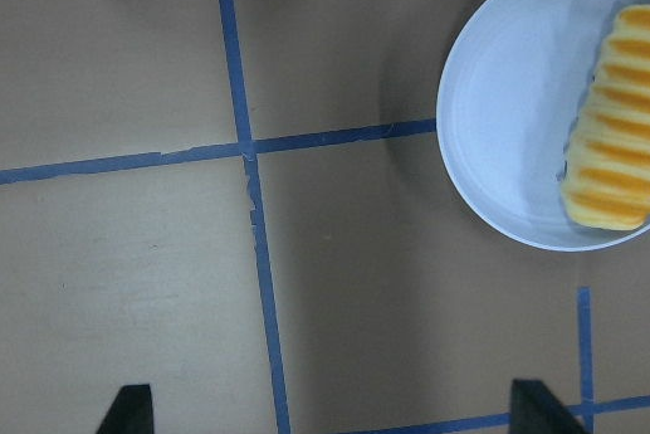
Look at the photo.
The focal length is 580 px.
Q1. The bread: lateral and vertical shift needed to align the TCP (cm)?
A1. 20.9 cm right, 5.4 cm up

Q2. Project the fingertip-to-bread vector onto the approach axis: how long is it (cm)?
A2. 23.3 cm

